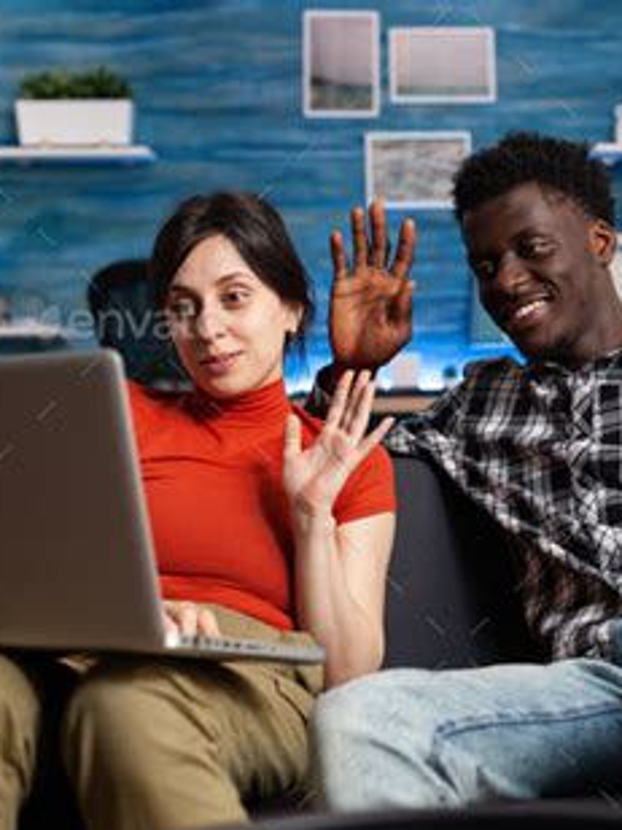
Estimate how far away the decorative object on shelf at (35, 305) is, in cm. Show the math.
Edges: (8, 301), (60, 308)
Physical size ≈ 15.8 cm
Size in pixels = √((60 - 8)² + (308 - 301)²) = 52 px
Focal length ≈ 1720 px
Distance = focal length · physical size / size in pixels = 1720 · 15.8 / 52 = 522.6 cm
